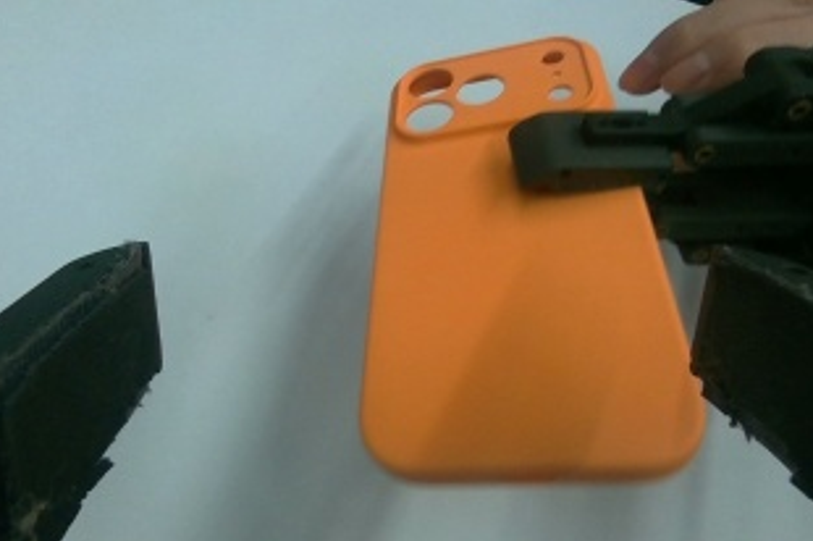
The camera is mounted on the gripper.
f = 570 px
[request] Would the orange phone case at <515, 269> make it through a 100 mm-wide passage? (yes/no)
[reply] yes
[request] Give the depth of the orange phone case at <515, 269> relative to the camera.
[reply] about 14.0 cm
